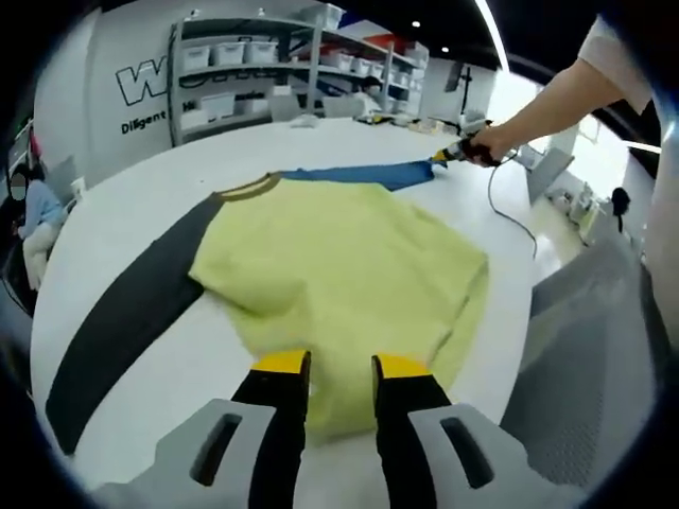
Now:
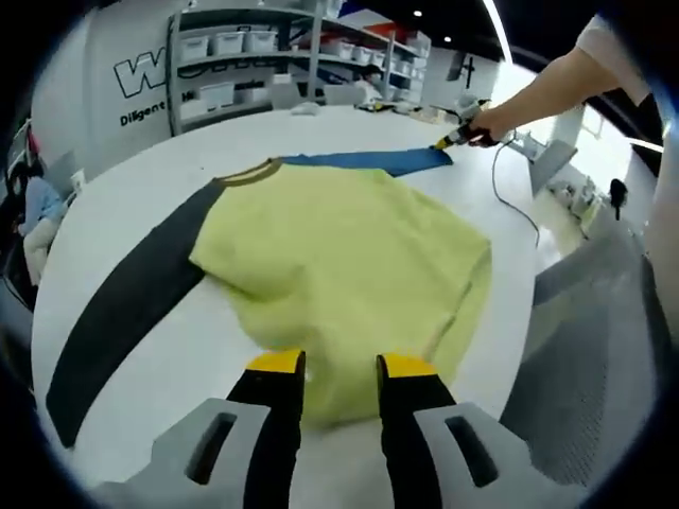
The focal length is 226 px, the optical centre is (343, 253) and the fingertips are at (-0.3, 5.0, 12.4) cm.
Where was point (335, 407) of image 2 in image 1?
[335, 420]
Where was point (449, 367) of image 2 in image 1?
[446, 378]
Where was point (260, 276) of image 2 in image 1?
[259, 292]
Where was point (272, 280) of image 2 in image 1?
[271, 296]
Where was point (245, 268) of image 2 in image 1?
[244, 284]
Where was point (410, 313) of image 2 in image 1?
[407, 327]
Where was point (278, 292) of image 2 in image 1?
[277, 308]
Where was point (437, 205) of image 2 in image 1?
[434, 219]
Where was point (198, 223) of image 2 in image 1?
[198, 238]
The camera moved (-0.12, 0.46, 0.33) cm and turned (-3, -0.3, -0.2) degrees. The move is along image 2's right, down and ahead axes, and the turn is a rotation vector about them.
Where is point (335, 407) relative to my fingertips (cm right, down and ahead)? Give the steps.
Match in image 1: (335, 420)
Lens distortion: too large to triangulate
Depth by eye ≈ 11.1 cm
Right of the camera ≈ -0.5 cm
Down from the camera ≈ 9.1 cm
Offset = (right, down, depth) - fingertips = (-0.5, 9.1, 11.1) - (-0.3, 5.0, 12.4) = (-0.2, 4.1, -1.3) cm
Would the fingertips close on that exact spot? no
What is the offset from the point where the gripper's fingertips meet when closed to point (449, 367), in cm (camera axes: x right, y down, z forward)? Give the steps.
Match in image 1: (446, 378)
Lens distortion: too large to triangulate
Depth by eye ≈ 15.2 cm
Right of the camera ≈ 8.6 cm
Down from the camera ≈ 9.3 cm
Offset = (right, down, depth) - fingertips = (8.6, 9.3, 15.2) - (-0.3, 5.0, 12.4) = (8.9, 4.3, 2.8) cm
Would the fingertips close on that exact spot? no
